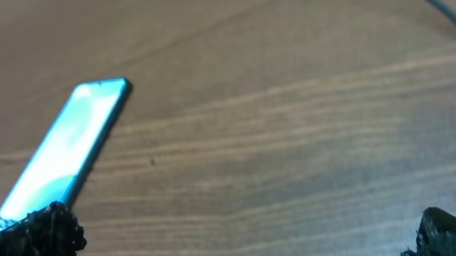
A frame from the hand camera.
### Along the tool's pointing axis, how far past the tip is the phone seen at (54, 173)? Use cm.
16

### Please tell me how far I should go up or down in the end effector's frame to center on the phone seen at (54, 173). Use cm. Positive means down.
11

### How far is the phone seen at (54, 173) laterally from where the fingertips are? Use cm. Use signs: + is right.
-16

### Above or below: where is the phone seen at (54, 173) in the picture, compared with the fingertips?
above

